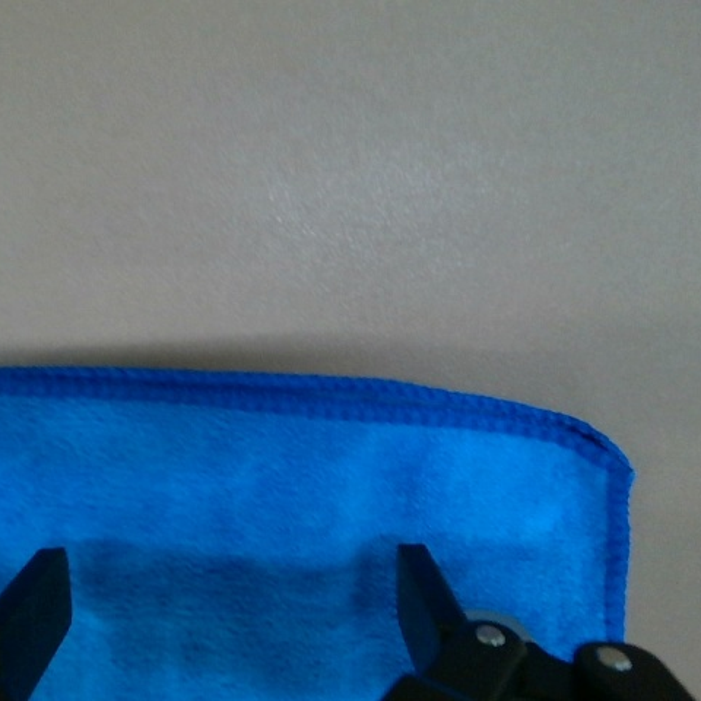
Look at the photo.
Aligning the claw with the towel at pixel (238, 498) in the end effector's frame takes 0.2 cm to the right and 2.3 cm up.
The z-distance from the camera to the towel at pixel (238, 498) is 14.9 cm.
